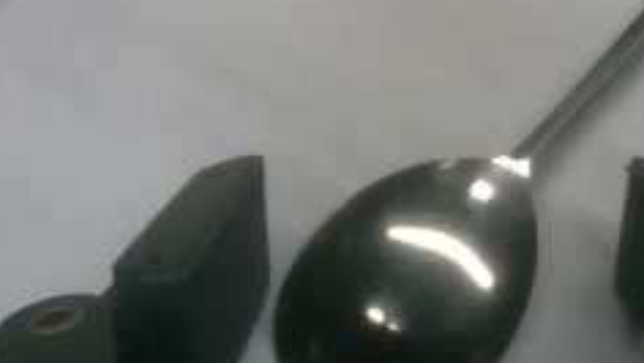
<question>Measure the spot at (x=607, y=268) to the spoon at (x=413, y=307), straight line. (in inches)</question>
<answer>It's about 1.4 in.</answer>
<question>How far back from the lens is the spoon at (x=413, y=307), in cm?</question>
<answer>9.6 cm.</answer>
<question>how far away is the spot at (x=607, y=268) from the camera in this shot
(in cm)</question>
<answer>10.1 cm.</answer>
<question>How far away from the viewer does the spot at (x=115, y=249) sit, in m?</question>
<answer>Its depth is about 0.113 m.</answer>
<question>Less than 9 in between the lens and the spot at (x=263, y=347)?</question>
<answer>yes</answer>
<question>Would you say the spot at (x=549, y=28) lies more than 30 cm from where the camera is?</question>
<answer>no</answer>
